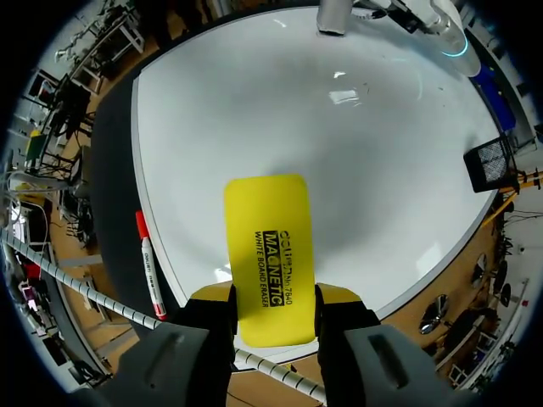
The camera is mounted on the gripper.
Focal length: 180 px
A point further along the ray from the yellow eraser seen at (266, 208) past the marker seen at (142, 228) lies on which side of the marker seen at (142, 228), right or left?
left
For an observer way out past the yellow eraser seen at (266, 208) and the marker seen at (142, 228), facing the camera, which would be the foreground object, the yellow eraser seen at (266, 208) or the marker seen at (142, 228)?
the marker
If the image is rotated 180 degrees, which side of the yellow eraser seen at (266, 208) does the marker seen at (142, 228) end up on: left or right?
right
